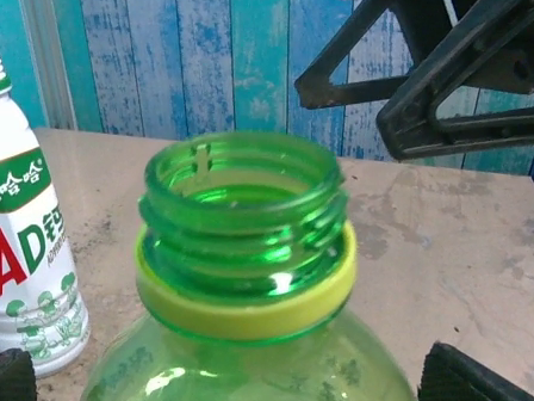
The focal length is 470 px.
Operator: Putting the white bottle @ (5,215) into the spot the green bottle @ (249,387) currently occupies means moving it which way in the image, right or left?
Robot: Right
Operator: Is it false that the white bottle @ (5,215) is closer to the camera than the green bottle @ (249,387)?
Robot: Yes
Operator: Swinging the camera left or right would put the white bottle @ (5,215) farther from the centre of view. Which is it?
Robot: Right
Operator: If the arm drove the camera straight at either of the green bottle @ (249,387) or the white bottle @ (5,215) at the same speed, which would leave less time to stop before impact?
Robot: The green bottle
